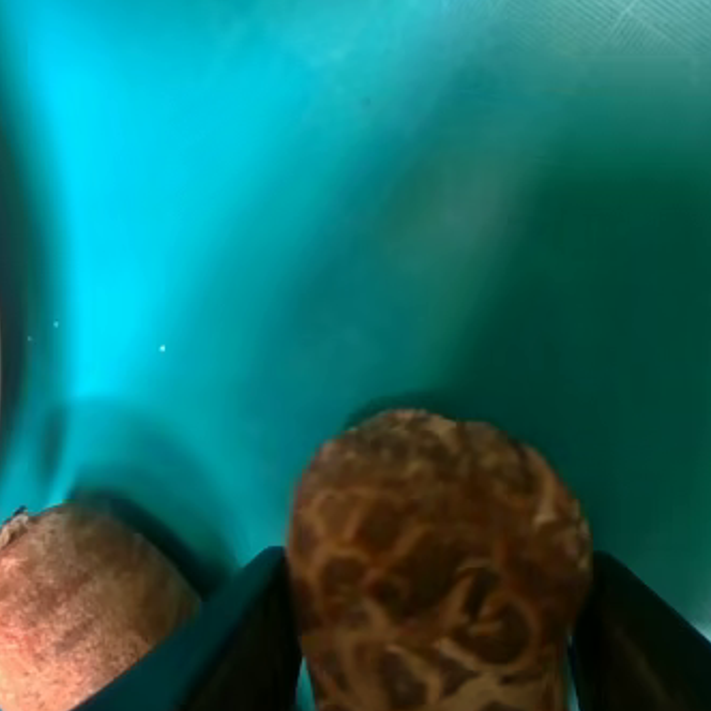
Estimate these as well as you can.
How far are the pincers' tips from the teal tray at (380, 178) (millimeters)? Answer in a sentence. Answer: The gap between the jaw tips and the teal tray at (380, 178) is about 55 millimeters.
